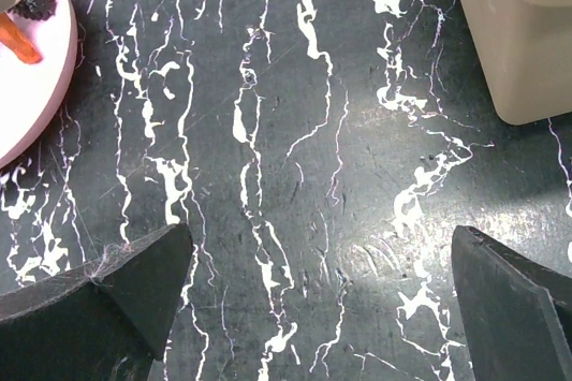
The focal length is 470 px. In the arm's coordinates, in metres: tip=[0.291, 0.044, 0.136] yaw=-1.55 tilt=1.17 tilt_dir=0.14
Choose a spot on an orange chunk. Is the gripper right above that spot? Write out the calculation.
Orange chunk: at (13, 35)
Spot straight below the gripper: (384, 270)
Error right in the image ≈ -0.266 m
Error up in the image ≈ 0.177 m
Image right, in the arm's axes = (cos(yaw), sin(yaw)) = (cos(-1.55), sin(-1.55)) = (0.021, -1.000)
Image up, in the arm's axes = (-sin(yaw), cos(yaw)) = (1.000, 0.021)
Move = error right × image right + error up × image up = -0.266 × (0.021, -1.000) + 0.177 × (1.000, 0.021) = (0.171, 0.270) m
Target = tip + move = (0.291, 0.044) + (0.171, 0.270) = (0.462, 0.314) m
Distance to move = √(0.171² + 0.270²) = 0.320 m
Lined up (within 0.02 m)? 0.320 ≥ 0.02, so no
